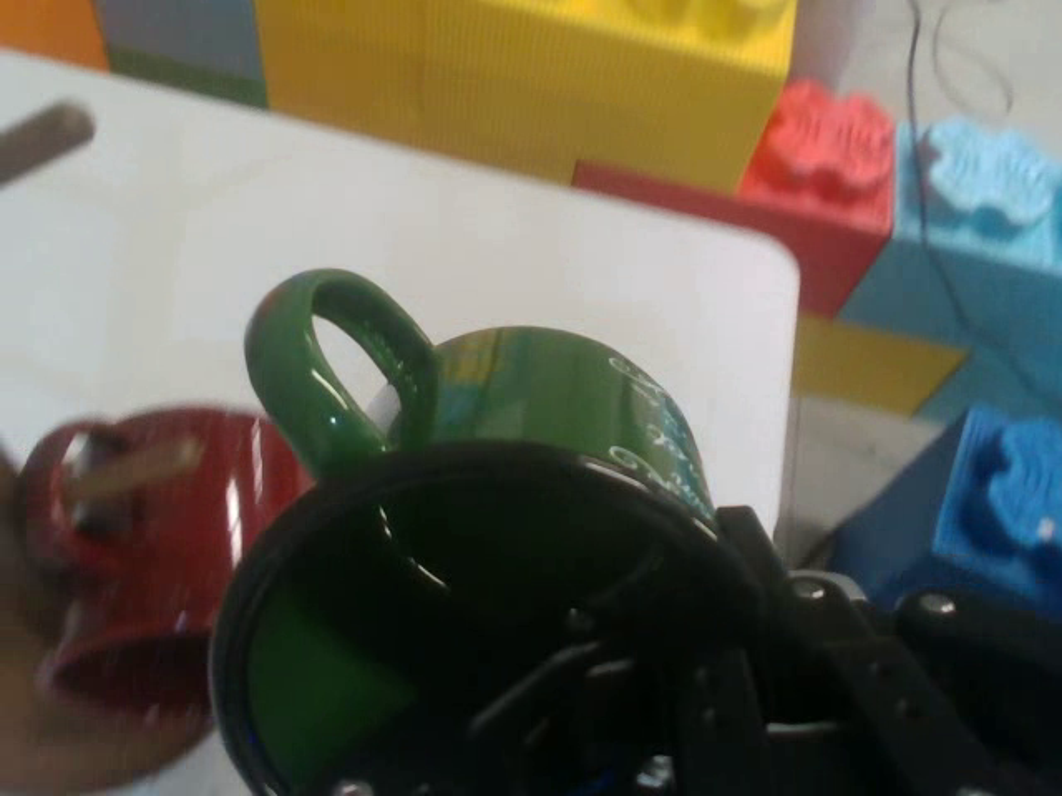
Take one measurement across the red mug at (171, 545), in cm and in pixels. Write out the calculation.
True size ~ 12.2 cm
Edge pixels: (158, 411), (189, 718)
Size in pixels = sqrt((189 - 158)**2 + (718 - 411)**2) = 309 px
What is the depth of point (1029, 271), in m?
0.991
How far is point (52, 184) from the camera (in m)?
0.562
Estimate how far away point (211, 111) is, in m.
0.610
